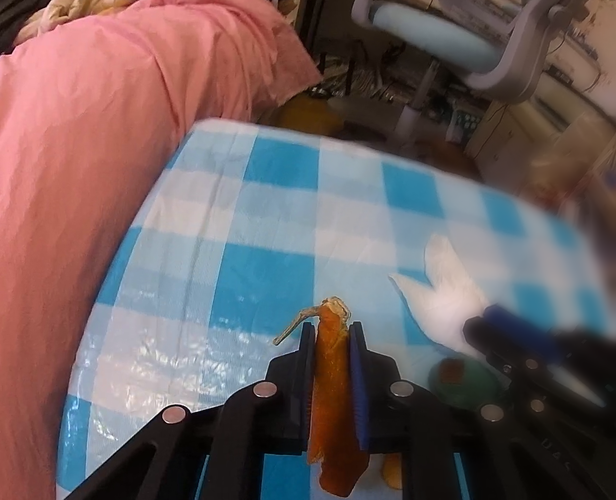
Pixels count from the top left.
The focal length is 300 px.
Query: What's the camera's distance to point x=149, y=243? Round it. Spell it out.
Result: Six inches
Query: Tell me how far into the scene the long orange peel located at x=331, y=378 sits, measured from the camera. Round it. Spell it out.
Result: Four inches
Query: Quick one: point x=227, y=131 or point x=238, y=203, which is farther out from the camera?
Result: Point x=227, y=131
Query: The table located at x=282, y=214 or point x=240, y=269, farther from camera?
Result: The table located at x=282, y=214
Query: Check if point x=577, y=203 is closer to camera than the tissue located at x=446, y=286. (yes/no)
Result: No
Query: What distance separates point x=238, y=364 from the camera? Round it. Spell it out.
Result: Five inches
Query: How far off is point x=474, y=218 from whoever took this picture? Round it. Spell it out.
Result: Ten inches
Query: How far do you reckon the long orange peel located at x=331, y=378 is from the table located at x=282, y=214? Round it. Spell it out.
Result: Five inches
